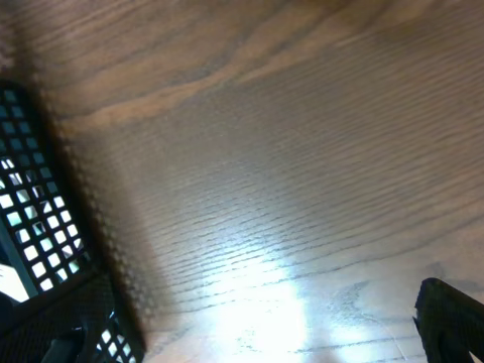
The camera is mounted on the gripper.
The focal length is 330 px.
* **the black basket near (14, 221) lateral offset from the fingertips:** left 15.7 centimeters
* **jaw tips to the black basket near (14, 221) forward along the approach axis:** 10.3 centimeters
